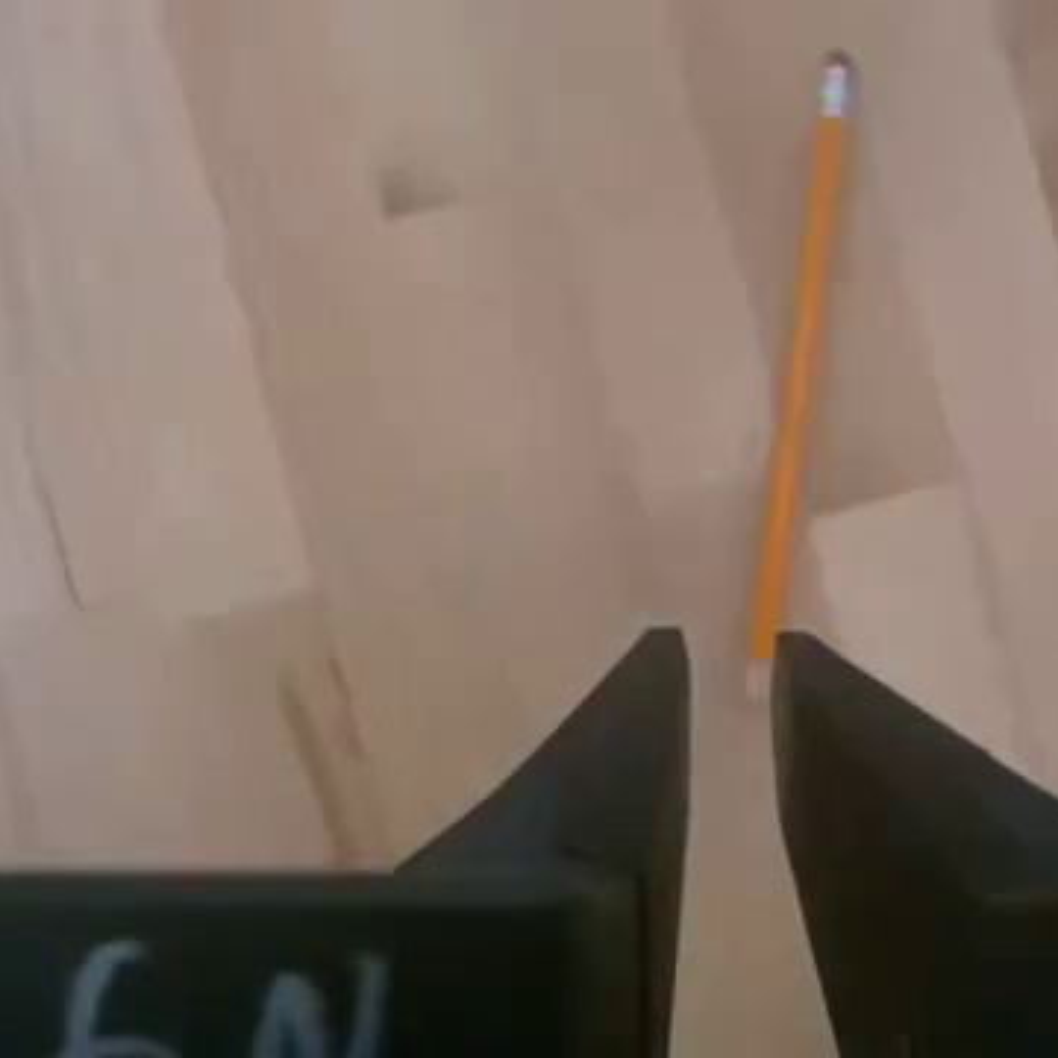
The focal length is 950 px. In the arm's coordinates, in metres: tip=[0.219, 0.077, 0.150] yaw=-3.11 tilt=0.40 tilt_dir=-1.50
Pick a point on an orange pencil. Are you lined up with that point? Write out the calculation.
Orange pencil: pixel (824, 171)
Going straight down, the gripper lands at: (695, 616)
Error right in the image ≈ 0.037 m
Error up in the image ≈ 0.127 m
Image right, in the arm's axes = (cos(yaw), sin(yaw)) = (cos(-3.11), sin(-3.11)) = (-1.000, -0.032)
Image up, in the arm's axes = (-sin(yaw), cos(yaw)) = (0.032, -1.000)
Move = error right × image right + error up × image up = 0.037 × (-1.000, -0.032) + 0.127 × (0.032, -1.000) = (-0.033, -0.128) m
New position = tip + move = (0.219, 0.077) + (-0.033, -0.128) = (0.186, -0.051) m
Length of the move = √((-0.033)² + (-0.128)²) = 0.132 m
Lined up (within 0.02 m)? 0.132 ≥ 0.02, so no
